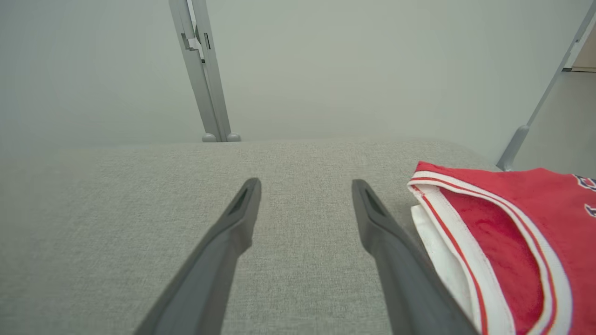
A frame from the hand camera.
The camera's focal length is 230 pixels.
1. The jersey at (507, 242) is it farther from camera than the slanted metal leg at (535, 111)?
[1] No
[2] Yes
1
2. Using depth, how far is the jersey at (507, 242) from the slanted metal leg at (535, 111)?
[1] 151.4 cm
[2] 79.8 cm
2
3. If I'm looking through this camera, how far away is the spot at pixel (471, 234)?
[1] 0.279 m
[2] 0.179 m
2
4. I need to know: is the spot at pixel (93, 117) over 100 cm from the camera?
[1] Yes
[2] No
2
